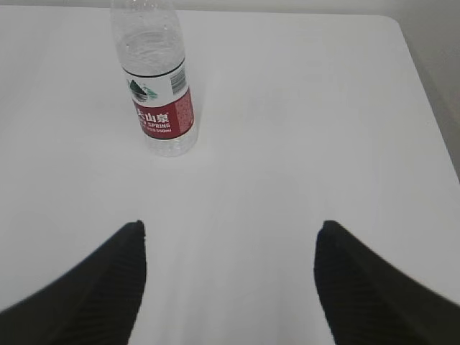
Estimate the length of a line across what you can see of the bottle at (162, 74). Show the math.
Physical size ≈ 5.7 cm
Edge pixels: (126, 81), (184, 71)
Size in pixels = sqrt((184 - 126)^2 + (81 - 71)^2) = 59 px
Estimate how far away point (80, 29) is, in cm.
58.6
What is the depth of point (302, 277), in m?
0.332
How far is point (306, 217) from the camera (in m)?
0.371
